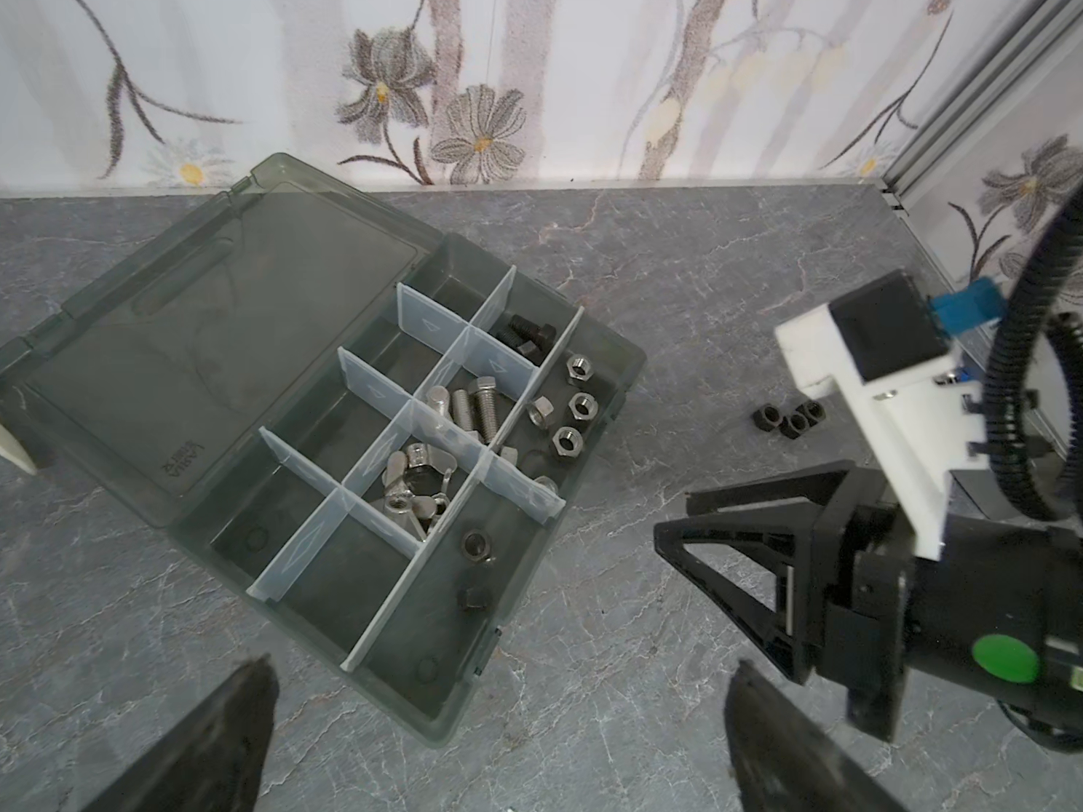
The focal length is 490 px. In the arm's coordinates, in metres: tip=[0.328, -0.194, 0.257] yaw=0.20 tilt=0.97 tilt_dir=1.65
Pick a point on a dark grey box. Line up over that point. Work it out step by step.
Dark grey box: at (451, 703)
Where the gripper would land: (425, 692)
Error right in the picture ≈ 0.015 m
Error up in the picture ≈ -0.006 m
Picture right, in the arm's axes = (cos(yaw), sin(yaw)) = (cos(0.20), sin(0.20)) = (0.980, 0.199)
Picture up, in the arm's axes = (-sin(yaw), cos(yaw)) = (-0.199, 0.980)
Move = error right * picture right + error up * picture up = 0.015 * (0.980, 0.199) + (-0.006) * (-0.199, 0.980) = (0.016, -0.003) m
Goal = tip + move = (0.328, -0.194) + (0.016, -0.003) = (0.344, -0.197) m
Length of the move = sqrt(0.016^2 + (-0.003)^2) = 0.016 m
Lined up before moving (within 0.02 m)? 0.016 < 0.02, so yes
